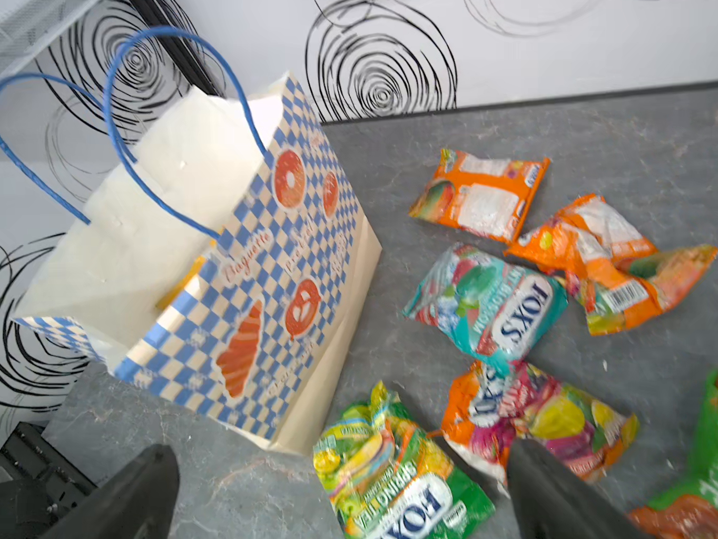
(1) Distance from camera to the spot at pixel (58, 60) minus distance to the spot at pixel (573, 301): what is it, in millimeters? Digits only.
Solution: 188
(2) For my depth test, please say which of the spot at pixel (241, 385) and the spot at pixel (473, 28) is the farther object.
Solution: spot at pixel (473, 28)
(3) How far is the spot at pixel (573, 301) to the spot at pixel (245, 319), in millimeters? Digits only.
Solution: 350
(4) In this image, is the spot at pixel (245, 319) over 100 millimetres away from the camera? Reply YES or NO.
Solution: YES
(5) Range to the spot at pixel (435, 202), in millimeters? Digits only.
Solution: 506
